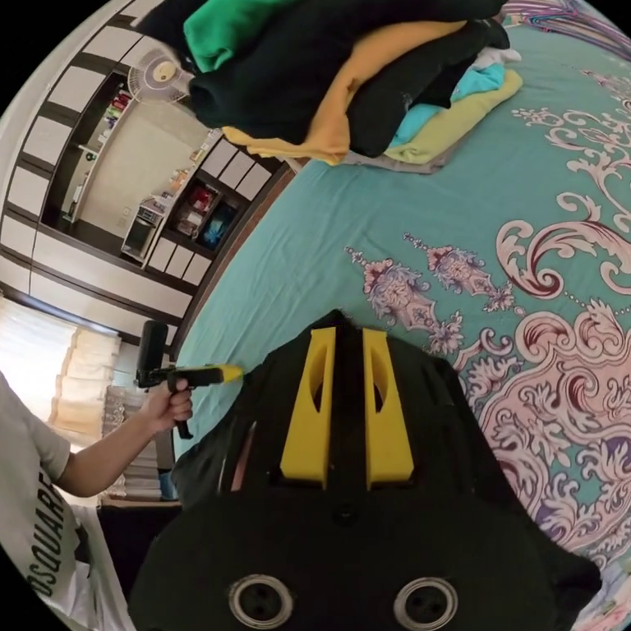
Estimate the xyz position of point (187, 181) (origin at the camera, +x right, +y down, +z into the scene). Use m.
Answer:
(-1.387, -1.432, 2.056)

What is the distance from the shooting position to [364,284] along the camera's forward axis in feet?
0.921

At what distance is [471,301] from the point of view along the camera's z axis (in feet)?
0.601

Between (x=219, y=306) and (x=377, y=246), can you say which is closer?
(x=377, y=246)

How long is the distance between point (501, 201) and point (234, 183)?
107.71 inches

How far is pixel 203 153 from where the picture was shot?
200.2 centimetres

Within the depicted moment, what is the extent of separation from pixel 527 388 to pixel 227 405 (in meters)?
0.454

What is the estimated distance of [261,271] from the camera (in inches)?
19.26

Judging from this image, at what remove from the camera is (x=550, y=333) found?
122 mm

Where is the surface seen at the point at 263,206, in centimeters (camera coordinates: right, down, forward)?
(-60.9, -122.9, 245.3)

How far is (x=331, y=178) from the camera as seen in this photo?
444mm

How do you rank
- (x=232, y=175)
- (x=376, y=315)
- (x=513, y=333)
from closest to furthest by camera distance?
(x=513, y=333), (x=376, y=315), (x=232, y=175)

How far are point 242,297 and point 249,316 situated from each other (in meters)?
0.079

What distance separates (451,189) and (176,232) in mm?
2924

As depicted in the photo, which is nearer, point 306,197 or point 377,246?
point 377,246

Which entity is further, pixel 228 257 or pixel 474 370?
pixel 228 257

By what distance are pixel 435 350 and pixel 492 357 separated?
5.4cm

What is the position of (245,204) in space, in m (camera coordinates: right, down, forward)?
(-0.838, -1.284, 2.492)

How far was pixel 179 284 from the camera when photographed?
2705mm

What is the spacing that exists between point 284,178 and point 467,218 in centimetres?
259.8

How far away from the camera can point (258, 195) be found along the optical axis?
2.459m

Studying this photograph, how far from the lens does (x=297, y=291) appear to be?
371 millimetres

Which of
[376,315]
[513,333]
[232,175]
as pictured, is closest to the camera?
[513,333]
